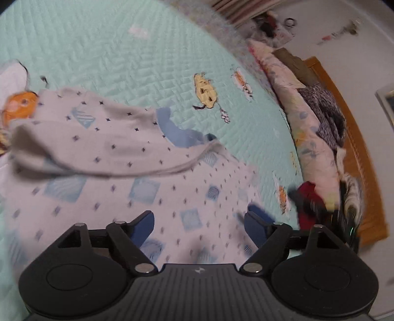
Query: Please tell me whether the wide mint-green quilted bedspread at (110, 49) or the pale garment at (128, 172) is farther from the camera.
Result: wide mint-green quilted bedspread
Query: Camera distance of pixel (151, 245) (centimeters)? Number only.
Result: 16.5
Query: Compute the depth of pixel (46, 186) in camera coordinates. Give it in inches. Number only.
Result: 4.3
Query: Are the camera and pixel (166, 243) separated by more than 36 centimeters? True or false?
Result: false
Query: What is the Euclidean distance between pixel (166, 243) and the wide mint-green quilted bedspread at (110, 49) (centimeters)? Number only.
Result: 26.7
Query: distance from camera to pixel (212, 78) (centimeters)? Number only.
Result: 40.6
